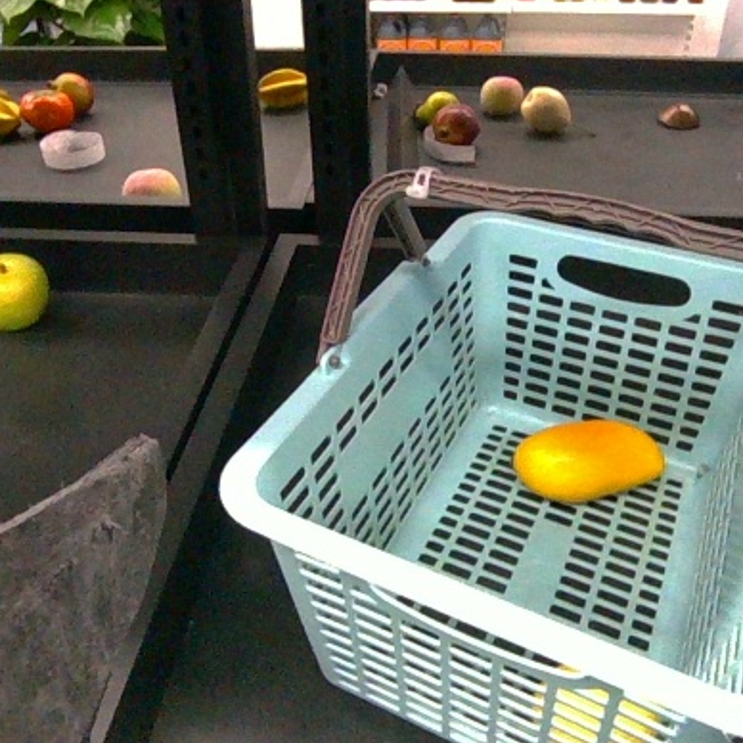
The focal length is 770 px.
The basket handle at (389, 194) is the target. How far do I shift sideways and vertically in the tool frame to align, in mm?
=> 12 millimetres to the left / 106 millimetres down
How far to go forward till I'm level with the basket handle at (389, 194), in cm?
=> around 34.8 centimetres
